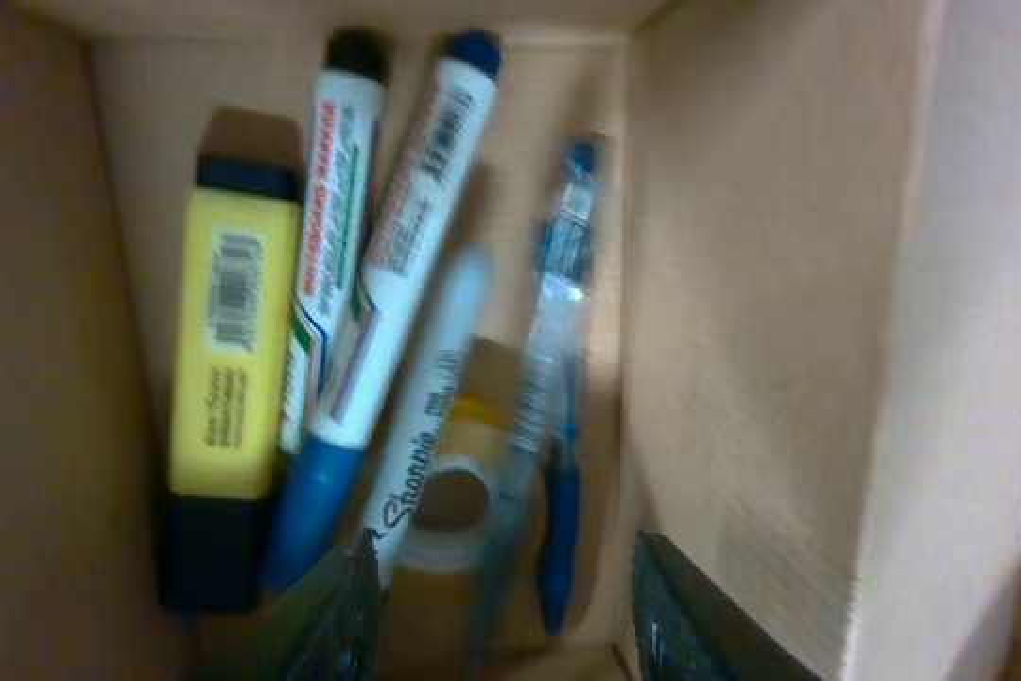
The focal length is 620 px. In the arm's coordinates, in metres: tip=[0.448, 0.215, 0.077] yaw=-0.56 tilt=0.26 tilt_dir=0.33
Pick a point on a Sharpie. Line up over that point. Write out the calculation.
Sharpie: pixel (420, 454)
Going straight down, the gripper lands at: (464, 409)
Gap right in the picture ~ -0.012 m
Gap up in the picture ~ -0.007 m
Picture right, in the arm's axes = (cos(yaw), sin(yaw)) = (cos(-0.56), sin(-0.56)) = (0.847, -0.531)
Picture up, in the arm's axes = (-sin(yaw), cos(yaw)) = (0.531, 0.847)
Move = gap right * picture right + gap up * picture up = -0.012 * (0.847, -0.531) + (-0.007) * (0.531, 0.847) = (-0.014, 0.000) m
Goal = tip + move = (0.448, 0.215) + (-0.014, 0.000) = (0.434, 0.215) m
Distance to move = sqrt((-0.014)**2 + 0.000**2) = 0.014 m
Lined up to begin with (within 0.02 m)? 0.014 < 0.02, so yes
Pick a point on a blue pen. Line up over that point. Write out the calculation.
Blue pen: pixel (554, 377)
Going straight down, the gripper lands at: (464, 409)
Gap right in the picture ~ 0.027 m
Gap up in the picture ~ 0.006 m
Picture right, in the arm's axes = (cos(yaw), sin(yaw)) = (cos(-0.56), sin(-0.56)) = (0.847, -0.531)
Picture up, in the arm's axes = (-sin(yaw), cos(yaw)) = (0.531, 0.847)
Move = gap right * picture right + gap up * picture up = 0.027 * (0.847, -0.531) + 0.006 * (0.531, 0.847) = (0.026, -0.009) m
Goal = tip + move = (0.448, 0.215) + (0.026, -0.009) = (0.474, 0.206) m
Distance to move = sqrt(0.026**2 + (-0.009)**2) = 0.028 m
Lined up to begin with (within 0.02 m)? 0.028 >= 0.02, so no
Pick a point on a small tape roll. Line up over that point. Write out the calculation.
Small tape roll: pixel (449, 502)
Going straight down, the gripper lands at: (464, 409)
Gap right in the picture ~ -0.004 m
Gap up in the picture ~ -0.029 m
Picture right, in the arm's axes = (cos(yaw), sin(yaw)) = (cos(-0.56), sin(-0.56)) = (0.847, -0.531)
Picture up, in the arm's axes = (-sin(yaw), cos(yaw)) = (0.531, 0.847)
Move = gap right * picture right + gap up * picture up = -0.004 * (0.847, -0.531) + (-0.029) * (0.531, 0.847) = (-0.019, -0.022) m
Goal = tip + move = (0.448, 0.215) + (-0.019, -0.022) = (0.429, 0.193) m
Distance to move = sqrt((-0.019)**2 + (-0.022)**2) = 0.029 m
Lined up to begin with (within 0.02 m)? 0.029 >= 0.02, so no
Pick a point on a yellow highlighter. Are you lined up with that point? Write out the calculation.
Yellow highlighter: pixel (233, 360)
Going straight down, the gripper lands at: (464, 409)
Gap right in the picture ~ -0.056 m
Gap up in the picture ~ 0.017 m
Picture right, in the arm's axes = (cos(yaw), sin(yaw)) = (cos(-0.56), sin(-0.56)) = (0.847, -0.531)
Picture up, in the arm's axes = (-sin(yaw), cos(yaw)) = (0.531, 0.847)
Move = gap right * picture right + gap up * picture up = -0.056 * (0.847, -0.531) + 0.017 * (0.531, 0.847) = (-0.038, 0.044) m
Goal = tip + move = (0.448, 0.215) + (-0.038, 0.044) = (0.410, 0.259) m
Distance to move = sqrt((-0.038)**2 + 0.044**2) = 0.058 m
Lined up (within 0.02 m)? 0.058 >= 0.02, so no
